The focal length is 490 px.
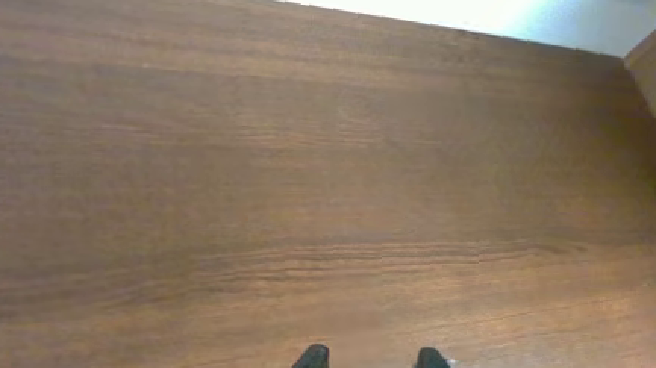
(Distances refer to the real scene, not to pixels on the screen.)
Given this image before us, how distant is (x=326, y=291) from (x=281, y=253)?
0.062 m

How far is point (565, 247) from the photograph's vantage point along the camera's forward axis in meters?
0.664

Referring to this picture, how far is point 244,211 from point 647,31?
3.011 ft

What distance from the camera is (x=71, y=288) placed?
0.445 metres

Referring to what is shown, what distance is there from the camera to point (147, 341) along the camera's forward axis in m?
0.441

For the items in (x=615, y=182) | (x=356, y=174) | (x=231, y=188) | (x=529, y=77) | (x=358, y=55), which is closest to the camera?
(x=231, y=188)

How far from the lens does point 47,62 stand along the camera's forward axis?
1.798 feet

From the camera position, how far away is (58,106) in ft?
1.728

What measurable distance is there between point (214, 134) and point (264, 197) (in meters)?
0.093

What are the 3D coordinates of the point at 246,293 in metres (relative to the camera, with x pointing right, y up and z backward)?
(-0.079, -0.107, -0.490)

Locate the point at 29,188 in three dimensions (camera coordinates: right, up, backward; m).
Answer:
(-0.269, -0.005, -0.477)

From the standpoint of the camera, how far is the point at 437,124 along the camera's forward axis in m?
0.699

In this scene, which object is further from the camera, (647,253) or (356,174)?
(647,253)

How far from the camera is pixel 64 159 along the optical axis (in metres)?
0.501

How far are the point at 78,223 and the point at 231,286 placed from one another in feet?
0.489

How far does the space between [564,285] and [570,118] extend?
33.7 centimetres

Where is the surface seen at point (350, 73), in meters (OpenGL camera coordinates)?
(0.033, 0.154, -0.692)

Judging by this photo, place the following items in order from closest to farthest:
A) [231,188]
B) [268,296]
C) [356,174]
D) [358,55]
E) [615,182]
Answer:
[268,296] < [231,188] < [356,174] < [358,55] < [615,182]

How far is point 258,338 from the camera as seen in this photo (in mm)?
471

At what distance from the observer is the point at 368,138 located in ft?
2.111

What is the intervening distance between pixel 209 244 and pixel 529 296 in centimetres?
39.5

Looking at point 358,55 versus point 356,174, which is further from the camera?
point 358,55

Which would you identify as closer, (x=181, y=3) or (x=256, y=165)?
(x=256, y=165)
